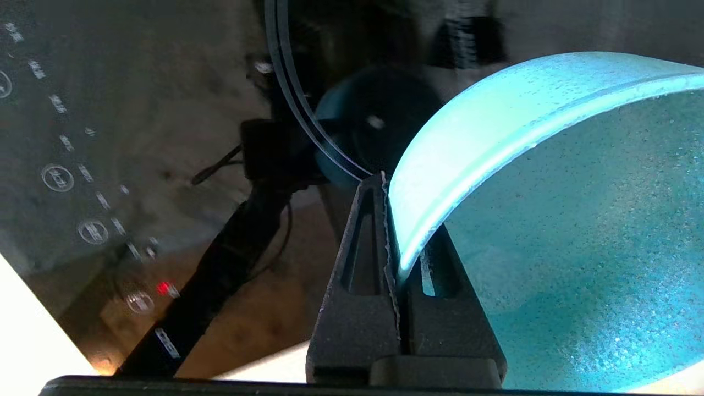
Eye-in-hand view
**Need depth of the spot at (94, 265) from the camera.**
It's about 184mm away.

**Quick check: how far is the spot at (136, 125) from the spot at (225, 356)?**
Around 146mm.

**What is the distance between the camera and the spot at (159, 215)?**
The spot at (159, 215) sits about 185mm away.

**What's the camera depth reading for the spot at (136, 125)?**
Close to 170mm.

